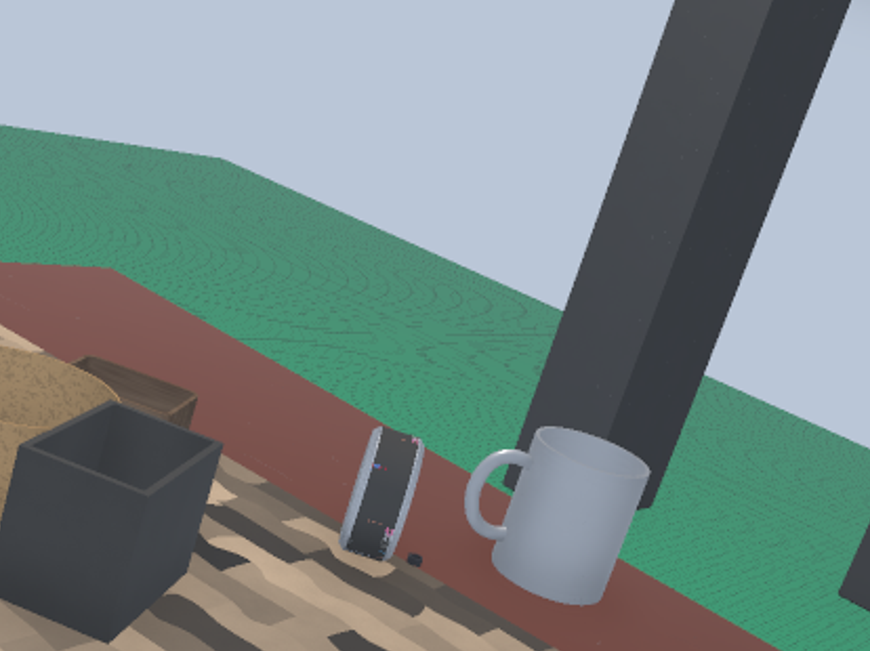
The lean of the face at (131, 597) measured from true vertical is 1 deg.
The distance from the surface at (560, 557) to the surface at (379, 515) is 0.142 m.
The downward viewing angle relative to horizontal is 12 deg.
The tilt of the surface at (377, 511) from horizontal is 85 deg.
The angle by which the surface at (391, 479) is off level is 56 deg.
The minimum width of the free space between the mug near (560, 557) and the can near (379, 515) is 0.039 m.
